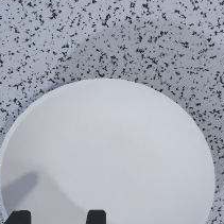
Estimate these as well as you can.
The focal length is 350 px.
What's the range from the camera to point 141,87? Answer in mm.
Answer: 198 millimetres.
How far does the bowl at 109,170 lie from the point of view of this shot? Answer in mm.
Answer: 233 millimetres.
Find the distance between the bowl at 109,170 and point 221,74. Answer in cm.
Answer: 9.5 centimetres.
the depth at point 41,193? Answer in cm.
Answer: 23.5 centimetres.
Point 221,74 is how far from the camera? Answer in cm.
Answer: 21.7 centimetres.
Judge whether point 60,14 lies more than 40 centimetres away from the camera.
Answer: No.
